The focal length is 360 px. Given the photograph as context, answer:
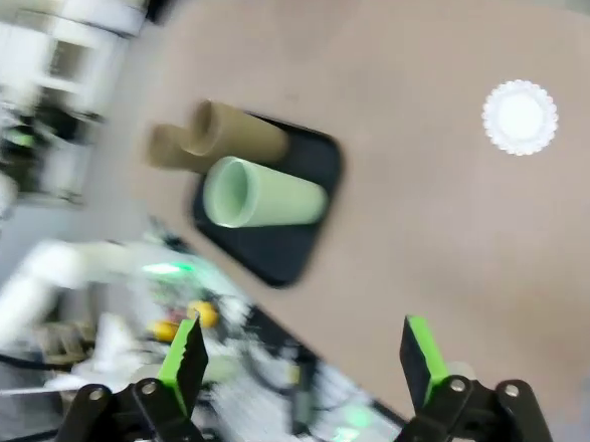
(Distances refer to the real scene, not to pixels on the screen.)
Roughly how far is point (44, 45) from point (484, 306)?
13.894 feet

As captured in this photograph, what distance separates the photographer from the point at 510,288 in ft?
1.237

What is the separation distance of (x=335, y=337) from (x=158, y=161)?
1.353 ft

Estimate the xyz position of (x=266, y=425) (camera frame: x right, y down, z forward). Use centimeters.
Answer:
(-6.9, 50.2, 79.7)

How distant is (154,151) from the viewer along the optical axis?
622mm

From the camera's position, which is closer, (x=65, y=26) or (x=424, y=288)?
(x=424, y=288)

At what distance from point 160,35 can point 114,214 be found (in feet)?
5.457

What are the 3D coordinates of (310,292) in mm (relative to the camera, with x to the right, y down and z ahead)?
(24, 112, 561)

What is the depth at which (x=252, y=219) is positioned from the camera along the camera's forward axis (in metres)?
0.446

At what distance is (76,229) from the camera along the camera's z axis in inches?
145.97

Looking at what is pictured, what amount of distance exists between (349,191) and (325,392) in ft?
1.409

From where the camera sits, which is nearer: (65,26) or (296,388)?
(296,388)

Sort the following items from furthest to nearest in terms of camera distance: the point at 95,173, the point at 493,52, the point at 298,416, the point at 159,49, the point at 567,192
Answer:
the point at 95,173, the point at 159,49, the point at 298,416, the point at 493,52, the point at 567,192

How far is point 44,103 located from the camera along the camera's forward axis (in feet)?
10.215

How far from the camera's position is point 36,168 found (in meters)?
3.273

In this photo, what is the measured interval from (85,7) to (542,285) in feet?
14.334

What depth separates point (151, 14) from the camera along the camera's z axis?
9.722 ft

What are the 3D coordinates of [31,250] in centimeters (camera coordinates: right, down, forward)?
(-295.7, 31.7, 333.3)

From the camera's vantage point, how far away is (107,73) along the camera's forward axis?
3.515m

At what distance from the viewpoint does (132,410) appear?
0.091 meters

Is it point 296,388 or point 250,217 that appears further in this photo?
point 296,388

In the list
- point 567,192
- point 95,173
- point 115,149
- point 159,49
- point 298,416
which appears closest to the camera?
point 567,192

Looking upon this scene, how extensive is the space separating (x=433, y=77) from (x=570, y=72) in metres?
0.191
